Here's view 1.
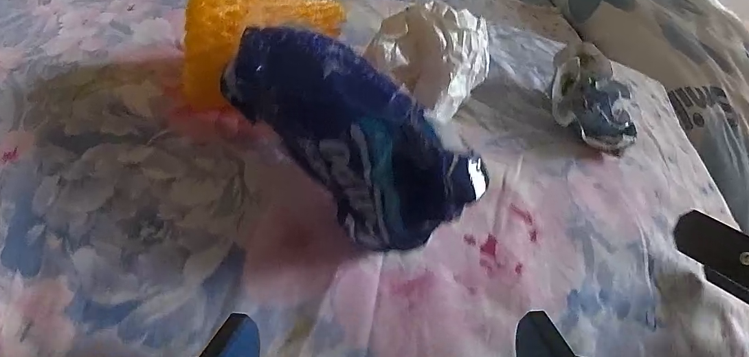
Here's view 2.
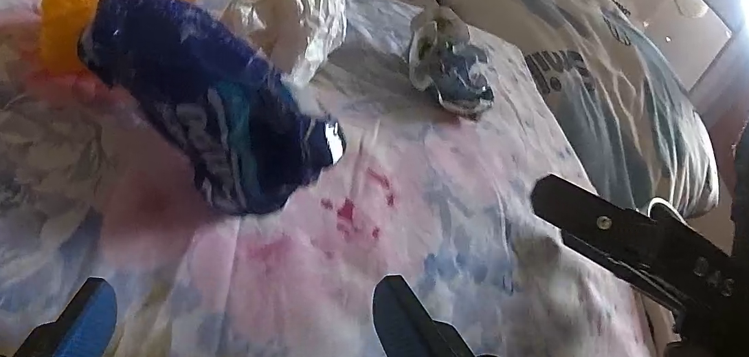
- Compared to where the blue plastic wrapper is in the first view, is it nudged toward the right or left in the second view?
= left
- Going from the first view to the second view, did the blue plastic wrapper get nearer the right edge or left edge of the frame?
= left edge
